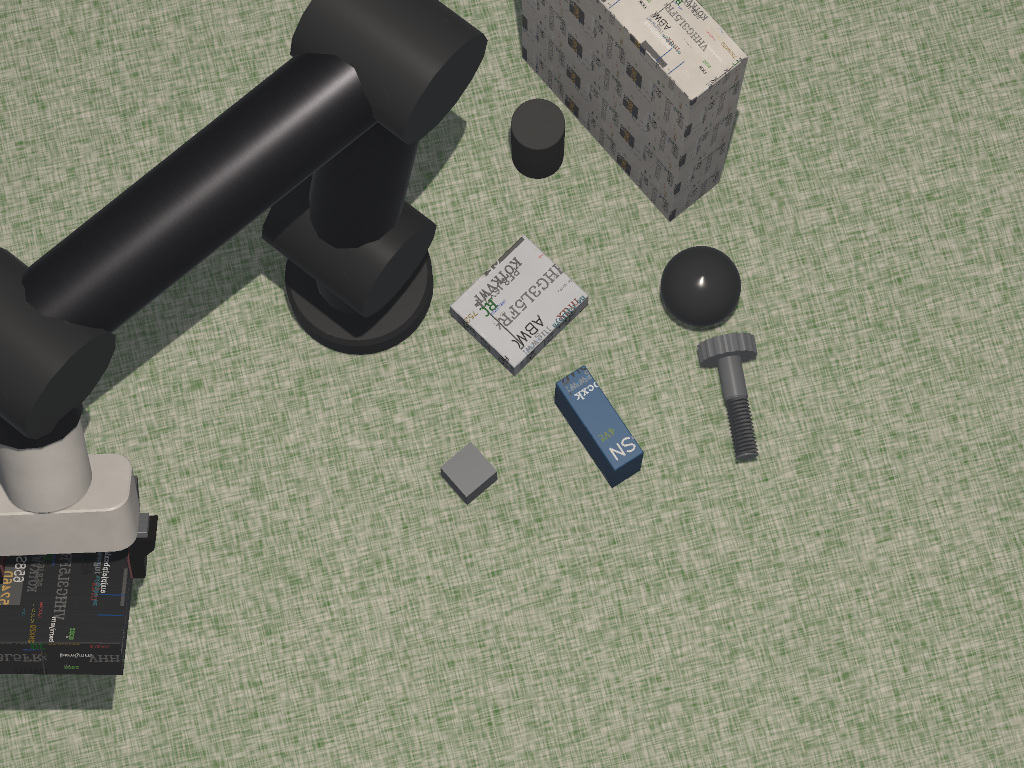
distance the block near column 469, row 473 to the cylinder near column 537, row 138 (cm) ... 28
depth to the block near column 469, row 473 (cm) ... 203
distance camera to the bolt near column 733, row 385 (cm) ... 205
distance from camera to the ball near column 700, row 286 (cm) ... 204
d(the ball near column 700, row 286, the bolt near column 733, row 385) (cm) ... 9
